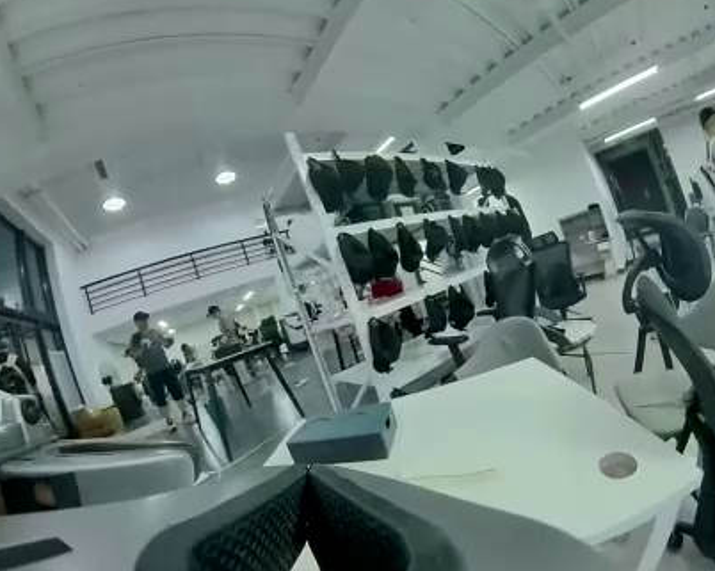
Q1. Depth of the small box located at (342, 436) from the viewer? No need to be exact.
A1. about 0.5 meters

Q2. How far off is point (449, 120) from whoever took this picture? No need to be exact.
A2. about 3.2 meters

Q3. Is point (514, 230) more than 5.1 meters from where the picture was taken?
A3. nope

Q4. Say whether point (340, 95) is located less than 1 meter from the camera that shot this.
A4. nope

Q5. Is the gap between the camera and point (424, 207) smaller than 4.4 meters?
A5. yep

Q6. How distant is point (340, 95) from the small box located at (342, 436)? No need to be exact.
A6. about 2.8 meters

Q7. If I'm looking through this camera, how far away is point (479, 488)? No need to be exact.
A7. about 0.3 meters

